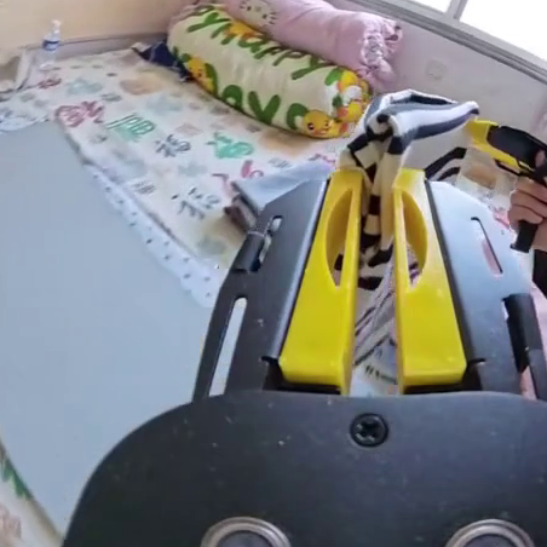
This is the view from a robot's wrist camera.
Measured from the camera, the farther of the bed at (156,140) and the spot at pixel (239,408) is the bed at (156,140).
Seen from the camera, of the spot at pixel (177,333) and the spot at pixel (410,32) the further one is the spot at pixel (410,32).
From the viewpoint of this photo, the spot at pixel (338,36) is 108.2 centimetres away.
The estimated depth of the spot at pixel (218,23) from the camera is 129.6 centimetres.
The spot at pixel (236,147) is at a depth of 110.8 centimetres.
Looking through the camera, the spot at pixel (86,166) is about 89.4 centimetres away.
